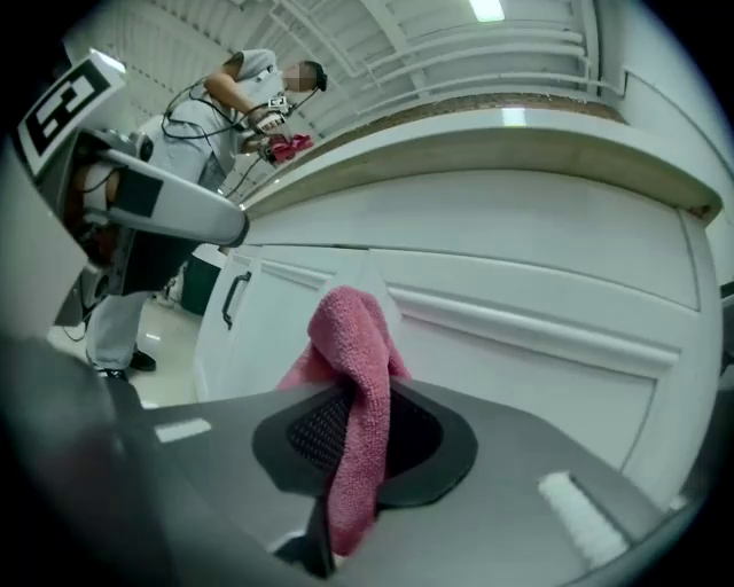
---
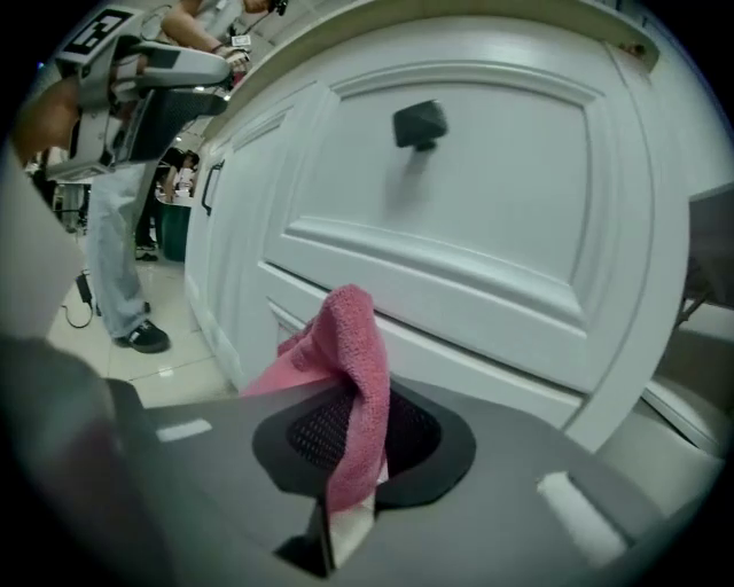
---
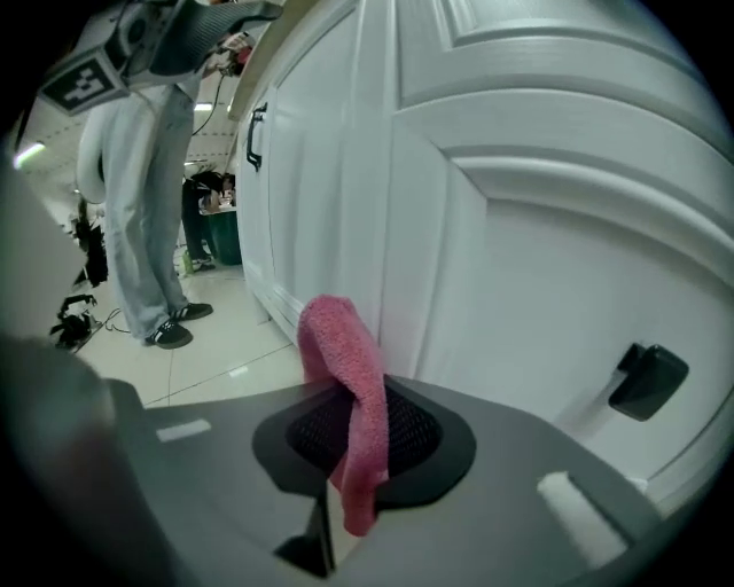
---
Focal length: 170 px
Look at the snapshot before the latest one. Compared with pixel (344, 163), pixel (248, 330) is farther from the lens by 82 mm.
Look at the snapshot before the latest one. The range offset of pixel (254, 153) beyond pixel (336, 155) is 71 mm.
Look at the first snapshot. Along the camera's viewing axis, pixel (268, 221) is 368 mm out.
